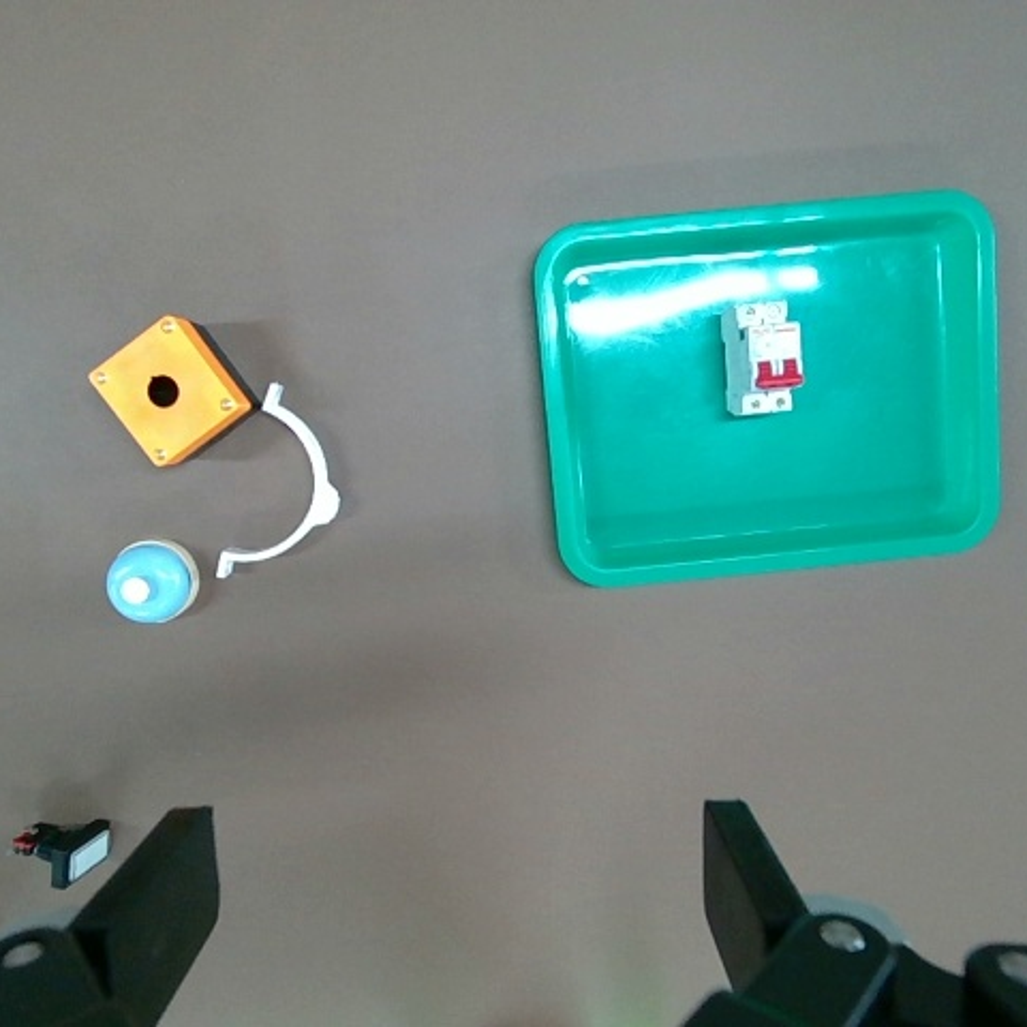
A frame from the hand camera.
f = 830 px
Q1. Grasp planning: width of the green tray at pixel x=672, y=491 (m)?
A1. approx. 0.330 m

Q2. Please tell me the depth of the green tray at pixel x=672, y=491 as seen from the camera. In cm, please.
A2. approx. 63.7 cm

